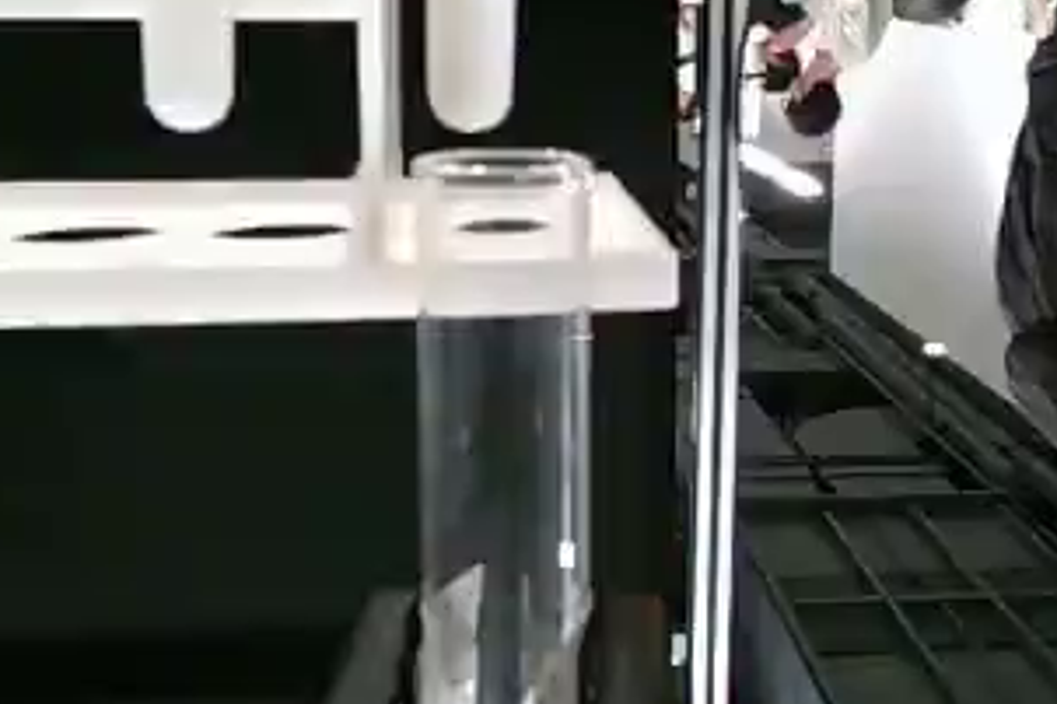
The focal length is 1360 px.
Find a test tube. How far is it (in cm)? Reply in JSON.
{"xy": [502, 229], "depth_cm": 14.5}
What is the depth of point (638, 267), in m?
0.154
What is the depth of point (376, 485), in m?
1.435
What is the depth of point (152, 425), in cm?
138.9
